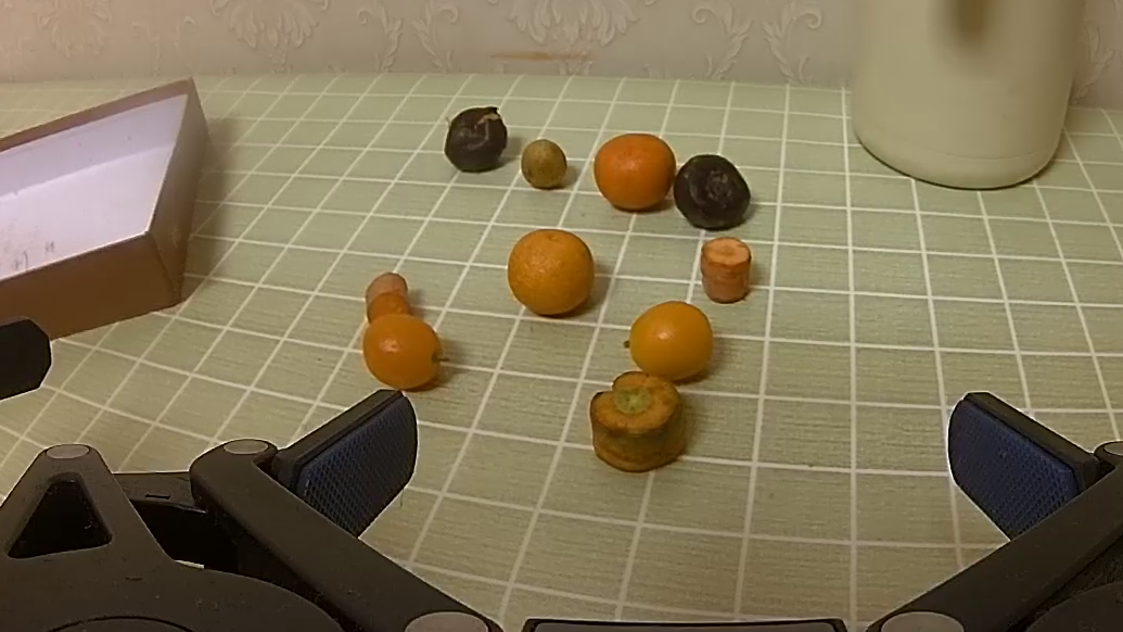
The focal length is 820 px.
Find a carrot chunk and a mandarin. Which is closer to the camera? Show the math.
Carrot chunk: at (640, 420), depth ≈ 29.2 cm
Mandarin: at (551, 270), depth ≈ 35.7 cm
Depths: 29.2 < 35.7
Closer: carrot chunk
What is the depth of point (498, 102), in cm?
54.4
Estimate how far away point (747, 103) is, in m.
0.53
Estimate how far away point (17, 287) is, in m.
0.33
